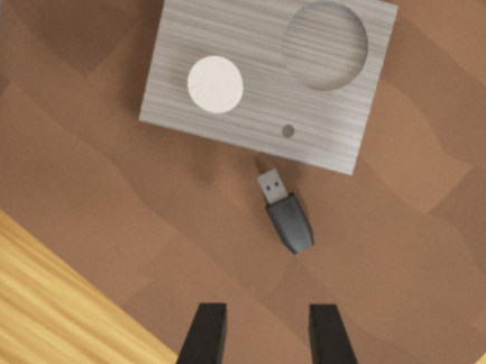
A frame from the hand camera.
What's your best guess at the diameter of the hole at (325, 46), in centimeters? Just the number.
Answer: 3.3
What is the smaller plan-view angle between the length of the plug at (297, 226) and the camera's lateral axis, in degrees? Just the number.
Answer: 63
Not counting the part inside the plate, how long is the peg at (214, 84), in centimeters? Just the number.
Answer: 0.7
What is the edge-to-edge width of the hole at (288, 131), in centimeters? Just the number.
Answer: 0.5
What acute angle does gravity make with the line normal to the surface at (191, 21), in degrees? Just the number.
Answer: 0
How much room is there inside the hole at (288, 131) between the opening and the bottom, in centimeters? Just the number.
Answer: 0.3
